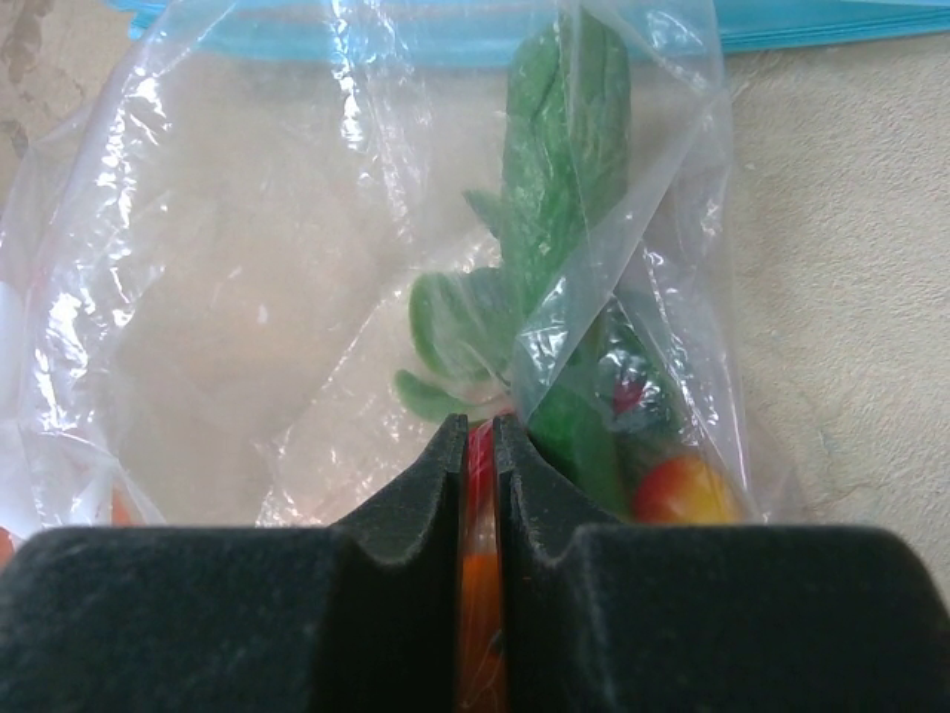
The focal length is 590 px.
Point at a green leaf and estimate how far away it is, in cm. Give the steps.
Location: (463, 326)
Edge pixels: (457, 273), (469, 380)
Apparent size = √((469 - 457)² + (380 - 273)²) = 108 px
Physical size ≈ 3.1 cm
Depth = focal length × physical size / apparent size = 590 × 3.1 / 108 = 16.9 cm
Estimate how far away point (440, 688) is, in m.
0.078
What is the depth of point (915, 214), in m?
0.126
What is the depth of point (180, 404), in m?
0.253
